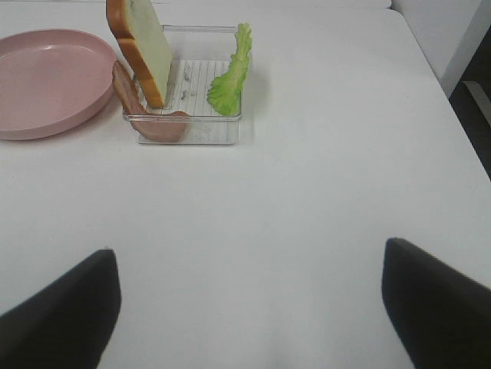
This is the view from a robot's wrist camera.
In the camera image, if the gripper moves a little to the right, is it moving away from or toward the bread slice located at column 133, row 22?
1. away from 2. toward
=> 1.
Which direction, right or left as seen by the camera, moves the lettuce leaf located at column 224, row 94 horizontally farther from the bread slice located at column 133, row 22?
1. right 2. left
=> 1.
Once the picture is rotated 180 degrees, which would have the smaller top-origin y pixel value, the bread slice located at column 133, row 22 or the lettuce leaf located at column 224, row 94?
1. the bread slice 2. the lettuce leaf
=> 2.
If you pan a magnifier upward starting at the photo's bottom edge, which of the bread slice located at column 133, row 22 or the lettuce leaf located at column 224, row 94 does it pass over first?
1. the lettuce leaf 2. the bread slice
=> 1.
